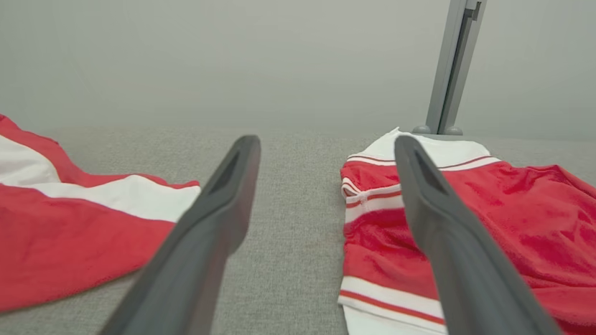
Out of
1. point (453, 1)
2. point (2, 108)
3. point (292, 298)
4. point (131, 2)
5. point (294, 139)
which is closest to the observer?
point (292, 298)

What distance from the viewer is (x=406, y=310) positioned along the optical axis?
22.0 cm

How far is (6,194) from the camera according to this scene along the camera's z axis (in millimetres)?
261

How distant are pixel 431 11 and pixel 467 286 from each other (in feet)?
2.136

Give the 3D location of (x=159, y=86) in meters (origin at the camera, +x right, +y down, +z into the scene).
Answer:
(-0.283, -0.167, 0.734)

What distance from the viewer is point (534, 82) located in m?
0.649

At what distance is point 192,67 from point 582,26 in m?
0.766

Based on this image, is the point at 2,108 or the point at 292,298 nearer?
the point at 292,298

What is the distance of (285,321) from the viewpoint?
223 millimetres

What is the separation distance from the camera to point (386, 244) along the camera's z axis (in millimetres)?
254

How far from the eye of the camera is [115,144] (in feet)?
1.376

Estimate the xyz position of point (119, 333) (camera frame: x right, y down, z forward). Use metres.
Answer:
(-0.026, 0.024, 0.056)

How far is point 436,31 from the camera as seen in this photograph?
0.615 meters

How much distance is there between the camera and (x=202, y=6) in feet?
2.078

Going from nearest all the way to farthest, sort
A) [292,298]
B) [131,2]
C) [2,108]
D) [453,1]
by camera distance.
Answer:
[292,298], [453,1], [131,2], [2,108]

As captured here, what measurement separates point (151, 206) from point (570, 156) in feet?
1.497

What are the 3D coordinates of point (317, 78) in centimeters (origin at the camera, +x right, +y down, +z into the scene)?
(3.8, -17.9, 69.0)

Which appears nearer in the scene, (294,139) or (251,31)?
(294,139)

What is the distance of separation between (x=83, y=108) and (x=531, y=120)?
96.1cm

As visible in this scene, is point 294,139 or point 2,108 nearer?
point 294,139

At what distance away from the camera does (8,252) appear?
9.53 inches

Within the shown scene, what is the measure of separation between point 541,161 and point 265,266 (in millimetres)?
332

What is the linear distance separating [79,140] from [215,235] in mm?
435
